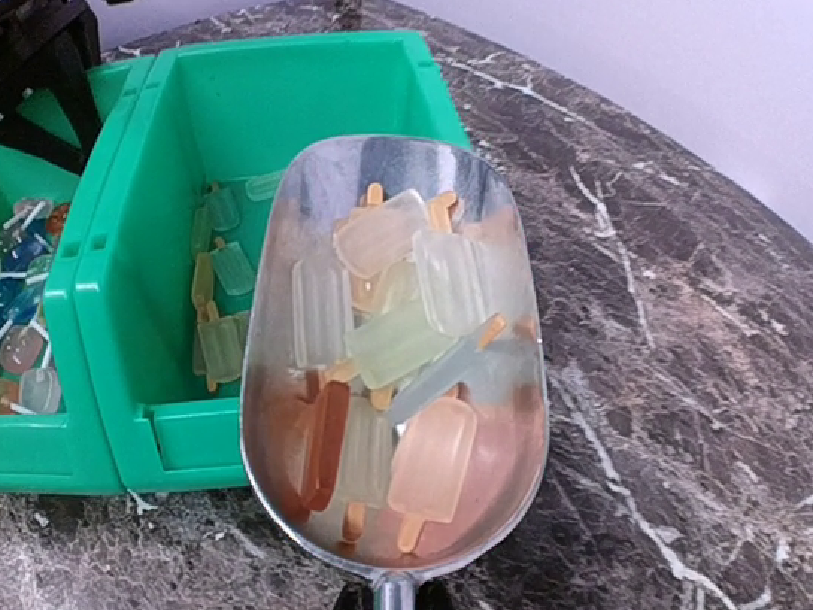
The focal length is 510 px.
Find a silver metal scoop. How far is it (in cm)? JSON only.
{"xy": [325, 179], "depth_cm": 11.9}
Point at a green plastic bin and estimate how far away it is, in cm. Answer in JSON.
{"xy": [227, 111], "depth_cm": 21.6}
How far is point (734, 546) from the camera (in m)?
0.19
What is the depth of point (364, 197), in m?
0.12
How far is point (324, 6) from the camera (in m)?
0.55
